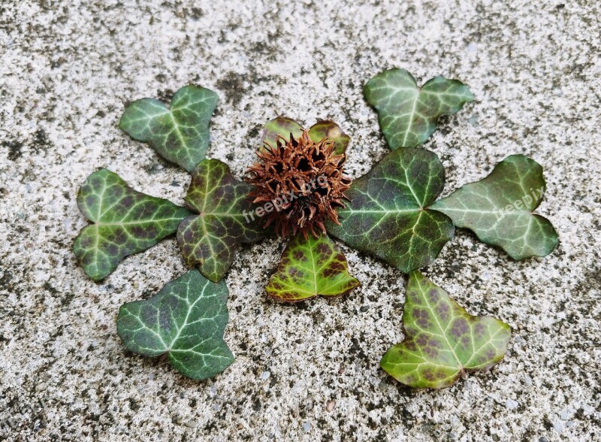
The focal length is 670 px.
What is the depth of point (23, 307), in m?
0.225
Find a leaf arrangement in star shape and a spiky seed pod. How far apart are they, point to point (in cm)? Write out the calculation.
Leaf arrangement in star shape: pixel (314, 261), depth ~ 22.3 cm
Spiky seed pod: pixel (299, 184), depth ~ 20.3 cm
Difference across the image ~ 2.5 cm
Depth difference = 22.3 - 20.3 = 2.0 cm
Straight-line distance = sqrt(difference across the image**2 + depth difference**2) = sqrt(2.5**2 + 2.0**2) = 3.2 cm
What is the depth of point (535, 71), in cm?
25.0
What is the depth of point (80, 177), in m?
0.240
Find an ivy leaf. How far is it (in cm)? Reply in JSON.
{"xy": [442, 339], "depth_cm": 21.4}
